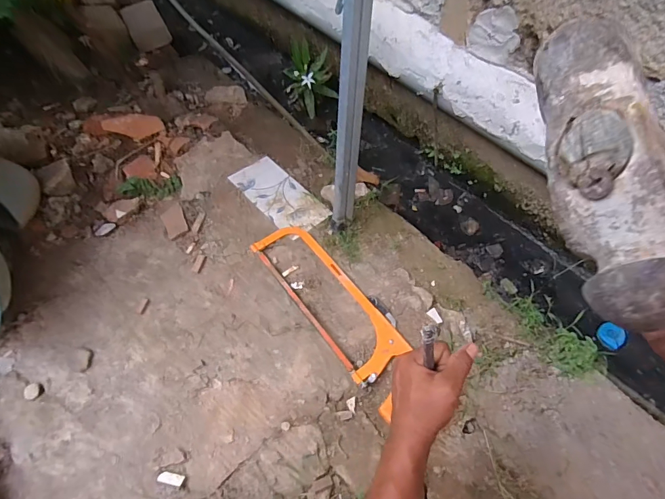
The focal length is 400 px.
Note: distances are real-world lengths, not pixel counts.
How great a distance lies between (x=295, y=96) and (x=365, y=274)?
72.7 cm

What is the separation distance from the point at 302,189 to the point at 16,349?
0.625m

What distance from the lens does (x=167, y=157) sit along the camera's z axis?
3.278 ft

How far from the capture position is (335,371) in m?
0.722

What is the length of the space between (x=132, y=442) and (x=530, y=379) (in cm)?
67.8

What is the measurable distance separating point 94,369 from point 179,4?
1456mm

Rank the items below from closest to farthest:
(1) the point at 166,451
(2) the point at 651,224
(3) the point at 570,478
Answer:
(2) the point at 651,224 < (3) the point at 570,478 < (1) the point at 166,451

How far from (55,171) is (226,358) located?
0.615m

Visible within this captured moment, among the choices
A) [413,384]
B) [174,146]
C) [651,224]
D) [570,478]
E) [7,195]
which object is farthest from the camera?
[174,146]

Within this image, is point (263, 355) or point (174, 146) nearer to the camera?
point (263, 355)

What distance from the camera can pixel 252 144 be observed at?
1.052m

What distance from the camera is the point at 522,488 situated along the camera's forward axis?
1.919 feet

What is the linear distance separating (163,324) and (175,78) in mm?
770

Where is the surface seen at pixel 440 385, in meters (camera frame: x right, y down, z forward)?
(0.114, 0.141, 0.409)

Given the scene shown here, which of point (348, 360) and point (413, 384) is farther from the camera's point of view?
point (348, 360)

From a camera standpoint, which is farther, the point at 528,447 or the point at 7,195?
the point at 7,195

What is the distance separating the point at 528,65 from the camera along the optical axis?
29.53 inches

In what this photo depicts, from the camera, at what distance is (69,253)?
2.989 ft

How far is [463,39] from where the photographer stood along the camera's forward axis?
2.701 feet

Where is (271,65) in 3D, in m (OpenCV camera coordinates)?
(-0.200, -0.621, 1.391)

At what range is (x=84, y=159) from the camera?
0.994 meters

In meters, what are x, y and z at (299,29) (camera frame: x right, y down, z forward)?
(-0.092, -0.651, 1.210)

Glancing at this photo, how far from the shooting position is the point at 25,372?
79.7 cm
